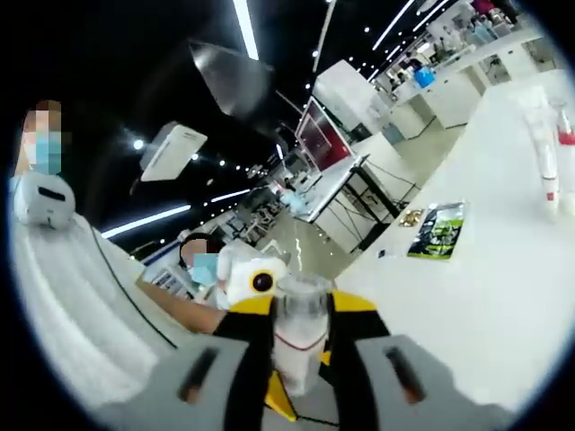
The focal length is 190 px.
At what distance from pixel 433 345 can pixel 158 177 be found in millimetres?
3410

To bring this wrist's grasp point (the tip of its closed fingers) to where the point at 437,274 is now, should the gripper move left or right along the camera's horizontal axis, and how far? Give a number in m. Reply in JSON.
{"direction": "right", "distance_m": 0.224}

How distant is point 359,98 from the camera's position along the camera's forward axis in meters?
3.86

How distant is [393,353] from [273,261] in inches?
6.01

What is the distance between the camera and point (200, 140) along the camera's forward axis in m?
2.61

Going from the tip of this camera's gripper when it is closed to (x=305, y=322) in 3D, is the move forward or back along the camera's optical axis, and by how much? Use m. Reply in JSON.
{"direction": "back", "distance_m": 0.031}

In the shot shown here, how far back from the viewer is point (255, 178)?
5172 millimetres

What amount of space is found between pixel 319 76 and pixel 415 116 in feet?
8.22

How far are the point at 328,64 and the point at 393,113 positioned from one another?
233.0 cm

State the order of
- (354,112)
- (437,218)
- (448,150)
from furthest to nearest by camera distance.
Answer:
1. (354,112)
2. (448,150)
3. (437,218)

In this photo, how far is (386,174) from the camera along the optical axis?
1892mm

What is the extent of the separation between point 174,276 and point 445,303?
5.66m

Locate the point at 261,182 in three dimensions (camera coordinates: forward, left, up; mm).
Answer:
(5191, 1067, 780)

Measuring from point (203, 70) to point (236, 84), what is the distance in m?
0.17

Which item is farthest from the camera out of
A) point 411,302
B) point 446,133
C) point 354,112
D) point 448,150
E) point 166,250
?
point 166,250

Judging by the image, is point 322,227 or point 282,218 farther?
point 282,218

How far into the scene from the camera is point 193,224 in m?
5.30

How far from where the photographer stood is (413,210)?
44.2 cm

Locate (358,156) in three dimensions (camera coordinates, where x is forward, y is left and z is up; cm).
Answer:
(54.9, -18.3, 16.7)

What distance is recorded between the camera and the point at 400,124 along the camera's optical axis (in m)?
3.16

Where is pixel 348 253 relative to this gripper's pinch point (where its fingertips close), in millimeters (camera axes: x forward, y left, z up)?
(1944, -540, -439)

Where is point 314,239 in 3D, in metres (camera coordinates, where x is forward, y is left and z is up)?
(3.315, -0.266, -0.512)

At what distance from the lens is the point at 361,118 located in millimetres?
3982

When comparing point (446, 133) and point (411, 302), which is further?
point (446, 133)

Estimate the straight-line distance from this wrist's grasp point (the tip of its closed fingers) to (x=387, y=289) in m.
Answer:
0.27

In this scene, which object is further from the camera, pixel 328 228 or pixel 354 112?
pixel 354 112

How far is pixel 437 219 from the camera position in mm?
338
